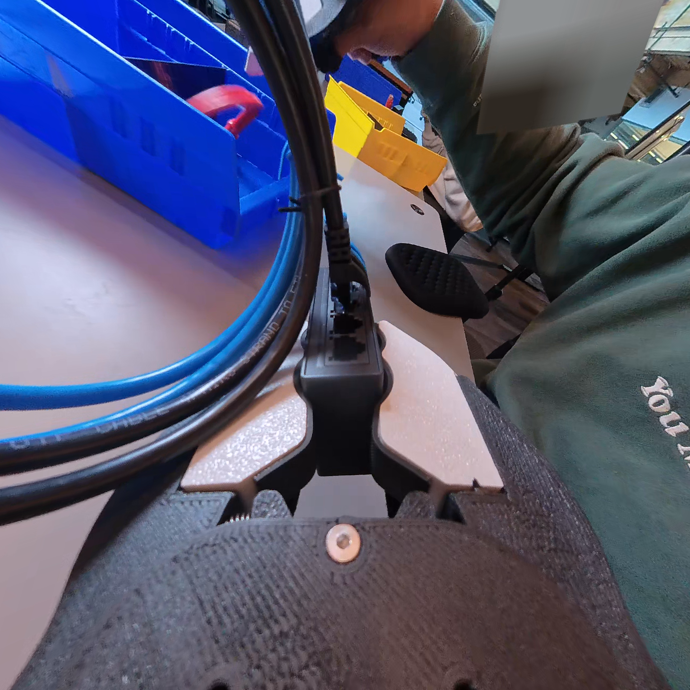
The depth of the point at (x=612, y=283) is twenty-eight centimetres.
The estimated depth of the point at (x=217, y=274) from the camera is twenty-five centimetres.
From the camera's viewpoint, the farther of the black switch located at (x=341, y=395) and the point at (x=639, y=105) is the point at (x=639, y=105).
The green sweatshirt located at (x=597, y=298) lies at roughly twenty-nine centimetres from the camera.
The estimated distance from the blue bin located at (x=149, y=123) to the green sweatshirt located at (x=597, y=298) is forty-one centimetres.
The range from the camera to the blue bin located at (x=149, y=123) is twenty centimetres.
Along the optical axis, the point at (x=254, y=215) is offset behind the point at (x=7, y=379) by eleven centimetres.
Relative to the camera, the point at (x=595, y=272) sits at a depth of twenty-nine centimetres.
